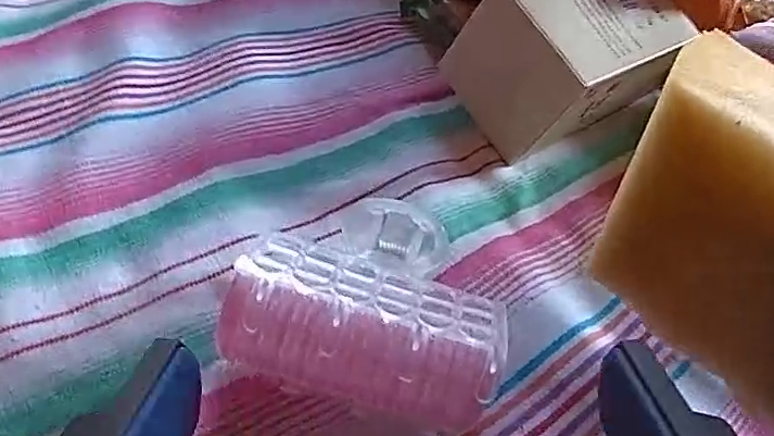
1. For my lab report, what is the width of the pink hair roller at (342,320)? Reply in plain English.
Roughly 6.4 cm.
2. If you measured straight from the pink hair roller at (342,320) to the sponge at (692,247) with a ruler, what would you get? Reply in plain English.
About 8.0 cm apart.
